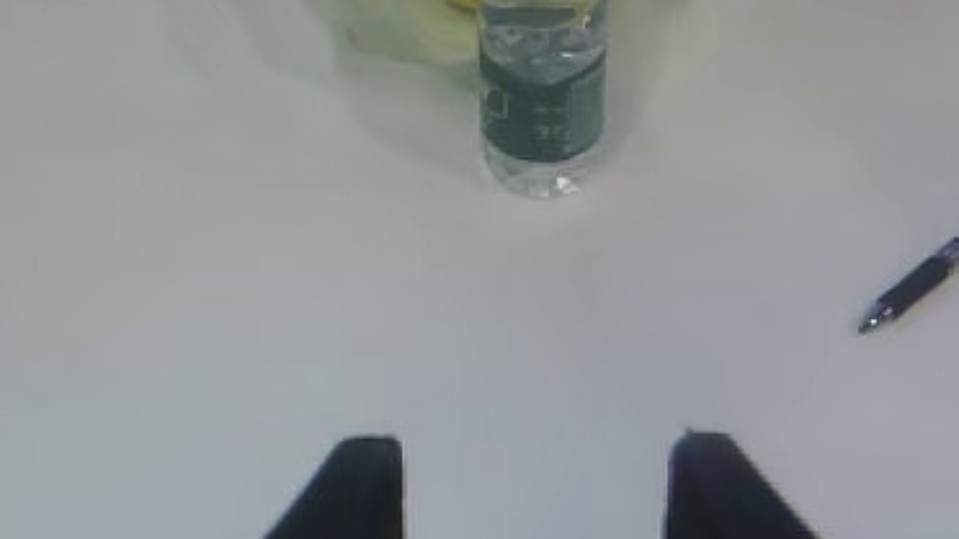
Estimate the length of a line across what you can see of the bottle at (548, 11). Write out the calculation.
Actual span ~ 5.4 cm
Opposite edges: (480, 11), (604, 11)
Span in pixels = 604 - 480 = 124 px
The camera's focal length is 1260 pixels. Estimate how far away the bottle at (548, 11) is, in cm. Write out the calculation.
Depth = focal length * actual span / span in pixels = 1260 * 5.4 / 124 = 54.9 cm
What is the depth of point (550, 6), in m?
0.536
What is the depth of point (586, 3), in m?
0.544
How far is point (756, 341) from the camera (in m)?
0.556
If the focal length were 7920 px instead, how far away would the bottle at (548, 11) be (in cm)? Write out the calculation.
Depth = focal length * actual span / span in pixels = 7920 * 5.4 / 124 = 344.9 cm
